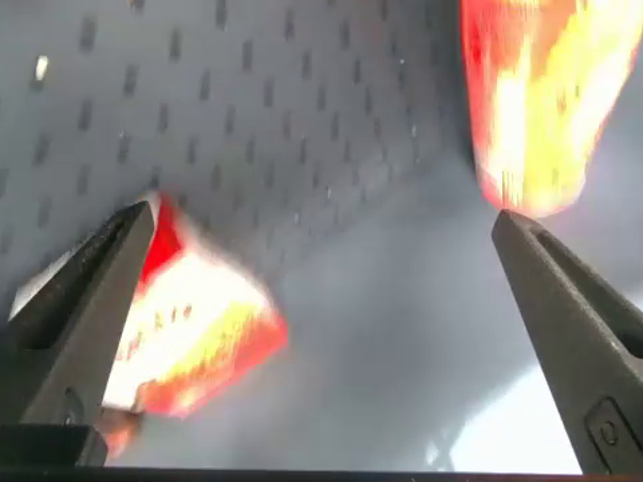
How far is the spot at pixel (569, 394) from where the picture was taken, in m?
Looks like 0.094 metres.
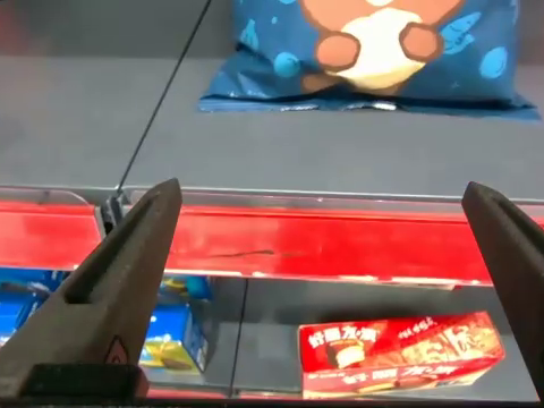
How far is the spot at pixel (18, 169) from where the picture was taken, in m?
Looks like 0.223 metres.
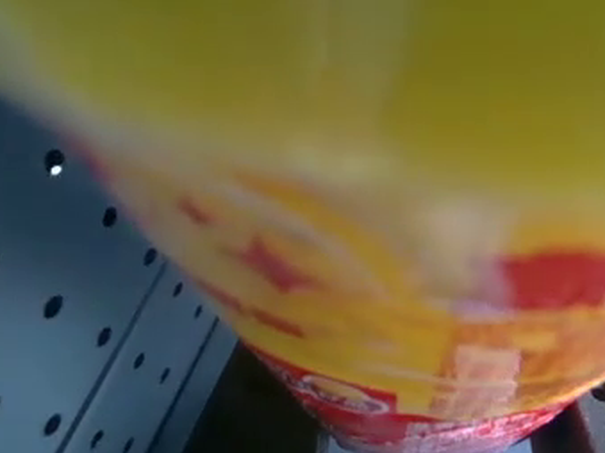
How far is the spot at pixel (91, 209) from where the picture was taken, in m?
Looks like 0.136 metres.
